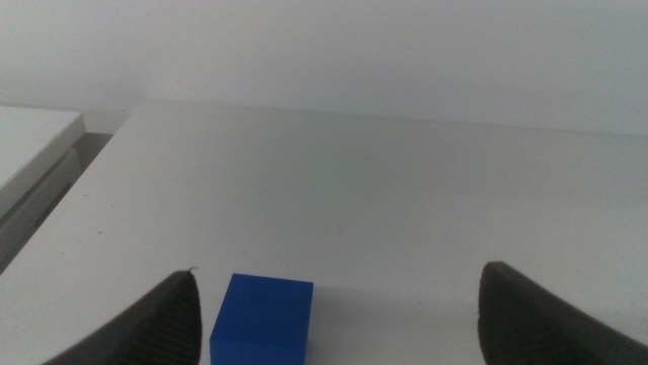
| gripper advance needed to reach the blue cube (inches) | 4.3 |
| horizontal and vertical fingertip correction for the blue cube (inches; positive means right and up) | (-1.6, -3.7) |
